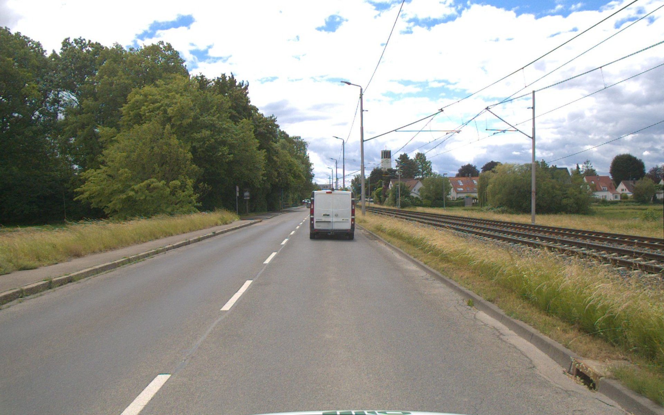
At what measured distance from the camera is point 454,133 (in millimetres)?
37258

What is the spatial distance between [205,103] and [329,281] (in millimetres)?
46026

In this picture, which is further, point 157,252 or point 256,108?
point 256,108

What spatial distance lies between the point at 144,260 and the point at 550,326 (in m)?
11.7

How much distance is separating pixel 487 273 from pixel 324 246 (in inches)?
376

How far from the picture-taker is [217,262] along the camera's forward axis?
14.5m

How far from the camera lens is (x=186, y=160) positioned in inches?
1877

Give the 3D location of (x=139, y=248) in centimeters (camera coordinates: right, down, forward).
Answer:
(-641, 137, 1812)

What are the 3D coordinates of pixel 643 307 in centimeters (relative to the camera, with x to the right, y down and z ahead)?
(273, 88, 498)

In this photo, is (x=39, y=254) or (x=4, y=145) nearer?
(x=39, y=254)

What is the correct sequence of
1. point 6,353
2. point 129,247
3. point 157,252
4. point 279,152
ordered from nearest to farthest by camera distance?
point 6,353
point 157,252
point 129,247
point 279,152

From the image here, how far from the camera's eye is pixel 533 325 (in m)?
6.63

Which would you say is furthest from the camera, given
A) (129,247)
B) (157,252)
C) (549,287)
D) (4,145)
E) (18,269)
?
(4,145)

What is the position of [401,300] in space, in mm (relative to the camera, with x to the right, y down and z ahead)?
(1005, 1446, 8795)

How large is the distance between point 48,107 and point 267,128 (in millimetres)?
30329

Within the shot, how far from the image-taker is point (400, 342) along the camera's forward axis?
6236mm

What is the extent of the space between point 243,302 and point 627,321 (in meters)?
5.15

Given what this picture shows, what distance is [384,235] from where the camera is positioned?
22942 mm

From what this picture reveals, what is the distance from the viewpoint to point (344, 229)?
2187 centimetres

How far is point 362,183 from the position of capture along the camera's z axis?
122ft

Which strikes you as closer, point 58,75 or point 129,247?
point 129,247

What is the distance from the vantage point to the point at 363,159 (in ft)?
122

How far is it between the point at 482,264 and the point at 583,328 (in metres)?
4.02
